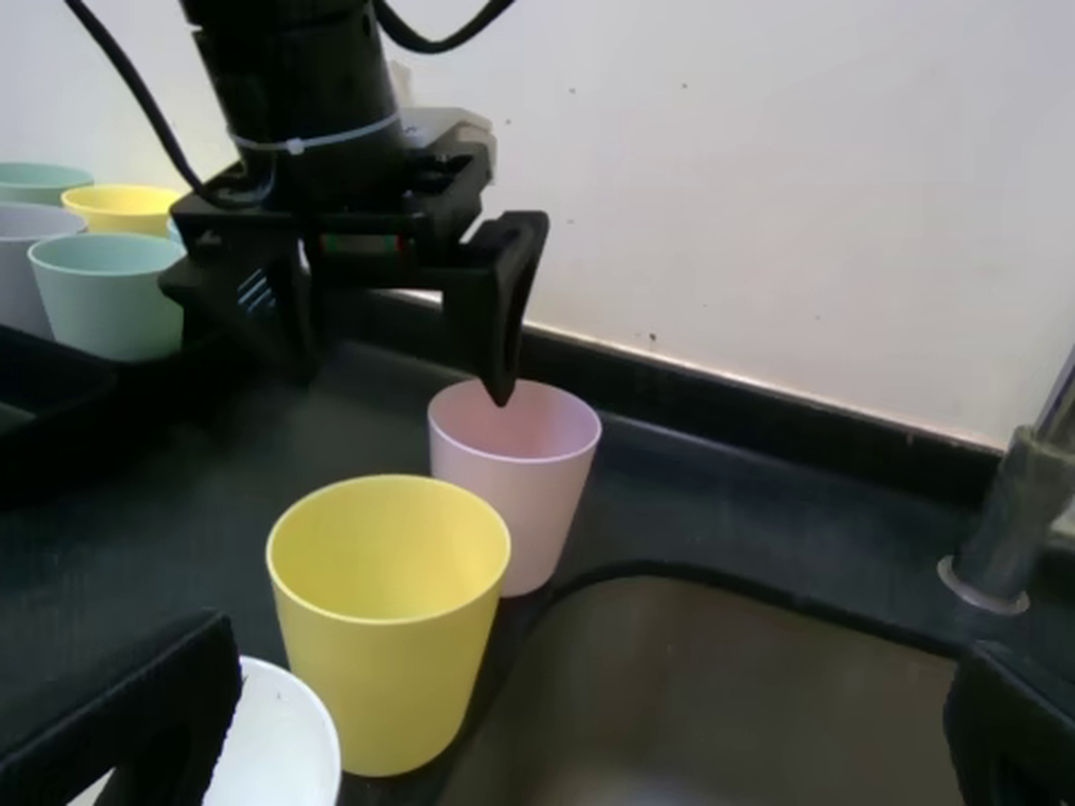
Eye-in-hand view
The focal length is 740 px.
need width of the yellow cup near x=388, y=547
In centimetres, please. Round it. Digits only. 7
The length of the yellow cup near x=388, y=547 is what? In centimetres, please. Round it. Digits only. 10
Could you estimate how far the yellow cup near x=388, y=547 is from the camera? In centimetres, please. Round it. Digits only. 28
